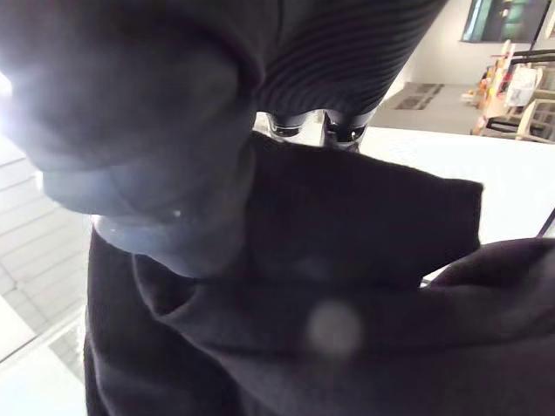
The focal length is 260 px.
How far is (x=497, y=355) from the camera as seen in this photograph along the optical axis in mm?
76

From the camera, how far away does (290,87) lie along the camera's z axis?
0.065 meters

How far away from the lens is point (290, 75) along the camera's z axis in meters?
0.062

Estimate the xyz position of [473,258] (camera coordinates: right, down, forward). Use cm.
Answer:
(7.2, 1.9, 9.8)

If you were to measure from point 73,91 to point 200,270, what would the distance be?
0.052 metres

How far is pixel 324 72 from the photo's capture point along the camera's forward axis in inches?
2.46

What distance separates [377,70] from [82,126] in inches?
2.39

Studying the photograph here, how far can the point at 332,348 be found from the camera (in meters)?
0.077

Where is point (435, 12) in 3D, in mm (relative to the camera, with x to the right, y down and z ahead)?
(38, -47, 66)

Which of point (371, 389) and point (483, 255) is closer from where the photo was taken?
point (371, 389)

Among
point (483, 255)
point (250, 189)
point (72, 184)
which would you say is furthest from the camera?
point (483, 255)

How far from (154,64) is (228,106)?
13 mm

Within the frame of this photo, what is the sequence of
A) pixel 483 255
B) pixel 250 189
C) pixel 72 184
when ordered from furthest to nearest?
pixel 483 255 > pixel 250 189 > pixel 72 184

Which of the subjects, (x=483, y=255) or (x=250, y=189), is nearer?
(x=250, y=189)

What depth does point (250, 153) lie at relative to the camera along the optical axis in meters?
0.062

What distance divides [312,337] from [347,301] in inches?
0.62

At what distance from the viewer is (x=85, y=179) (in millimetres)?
49

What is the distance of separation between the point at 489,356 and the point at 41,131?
0.117 meters

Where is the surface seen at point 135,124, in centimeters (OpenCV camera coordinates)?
(-2.4, -1.4, 4.5)

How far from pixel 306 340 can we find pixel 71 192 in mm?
71

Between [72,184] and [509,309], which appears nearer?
[72,184]

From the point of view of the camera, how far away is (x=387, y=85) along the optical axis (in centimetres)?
6.9

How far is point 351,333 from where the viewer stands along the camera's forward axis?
80 mm
